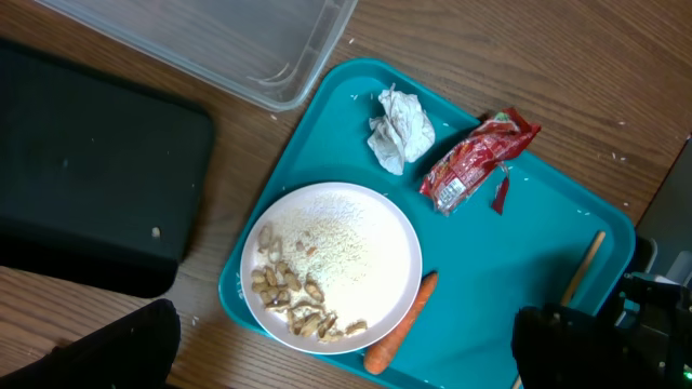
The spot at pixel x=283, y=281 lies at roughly 14.3 in from the camera.
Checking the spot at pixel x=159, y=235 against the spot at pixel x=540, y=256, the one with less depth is the spot at pixel x=159, y=235.
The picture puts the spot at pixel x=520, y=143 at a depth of 13.7 in.
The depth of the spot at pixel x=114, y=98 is 12.7 in.
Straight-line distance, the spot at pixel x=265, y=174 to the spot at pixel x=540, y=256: 12.9 in.
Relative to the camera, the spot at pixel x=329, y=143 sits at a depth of 14.0 in.
